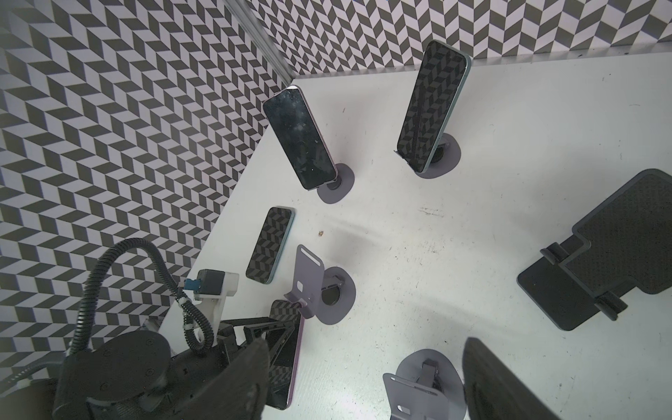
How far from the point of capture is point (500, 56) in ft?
1.38

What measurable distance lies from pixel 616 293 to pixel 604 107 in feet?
0.90

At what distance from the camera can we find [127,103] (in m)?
0.46

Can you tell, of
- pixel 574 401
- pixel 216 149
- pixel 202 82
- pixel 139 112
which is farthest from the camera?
pixel 216 149

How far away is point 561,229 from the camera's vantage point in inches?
11.57

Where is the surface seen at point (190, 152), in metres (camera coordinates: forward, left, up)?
(0.567, 0.387, 0.147)

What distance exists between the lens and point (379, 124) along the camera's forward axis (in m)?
0.48

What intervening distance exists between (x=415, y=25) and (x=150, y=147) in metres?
0.59

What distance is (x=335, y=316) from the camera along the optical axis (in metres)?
0.37

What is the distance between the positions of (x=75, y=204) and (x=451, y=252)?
677mm

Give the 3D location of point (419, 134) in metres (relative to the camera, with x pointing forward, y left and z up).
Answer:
(0.338, -0.100, 0.111)

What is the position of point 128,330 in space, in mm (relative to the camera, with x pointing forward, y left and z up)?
(559, 530, -250)

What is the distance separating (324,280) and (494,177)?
0.998ft

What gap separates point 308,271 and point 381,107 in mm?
360

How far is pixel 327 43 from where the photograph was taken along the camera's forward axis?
0.55 metres

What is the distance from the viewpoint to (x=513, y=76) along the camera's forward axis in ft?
1.30

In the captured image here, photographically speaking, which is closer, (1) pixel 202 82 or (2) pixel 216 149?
(1) pixel 202 82

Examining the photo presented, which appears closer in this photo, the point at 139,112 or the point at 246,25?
the point at 139,112

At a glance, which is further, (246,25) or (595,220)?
(246,25)

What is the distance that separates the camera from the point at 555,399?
24.4 cm

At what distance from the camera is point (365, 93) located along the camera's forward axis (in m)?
0.54

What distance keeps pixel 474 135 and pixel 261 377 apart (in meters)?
0.42

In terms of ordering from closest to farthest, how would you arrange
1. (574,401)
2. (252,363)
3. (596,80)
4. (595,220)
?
(252,363) < (595,220) < (574,401) < (596,80)
